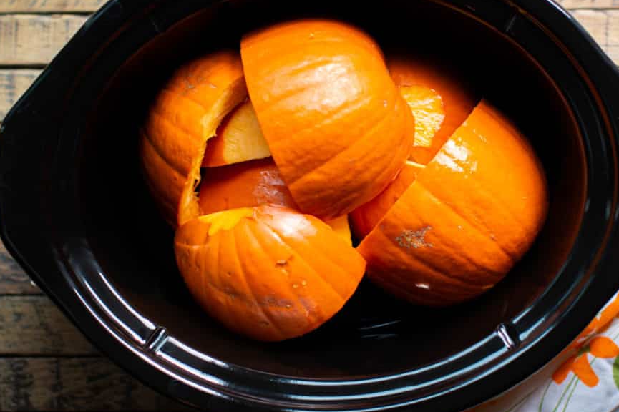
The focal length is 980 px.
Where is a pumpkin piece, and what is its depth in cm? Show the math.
Pixel: (461, 216)
Opposite edges: (396, 295), (524, 139)
Size in pixels = sqrt((524 - 396)**2 + (295 - 139)**2) = 202 px
True size ~ 11.1 cm
Distance from the camera = focal length * true size / size in pixels = 980 * 11.1 / 202 = 53.9 cm
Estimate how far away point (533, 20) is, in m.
0.504
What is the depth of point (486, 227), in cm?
53.4
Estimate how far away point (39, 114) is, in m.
0.507
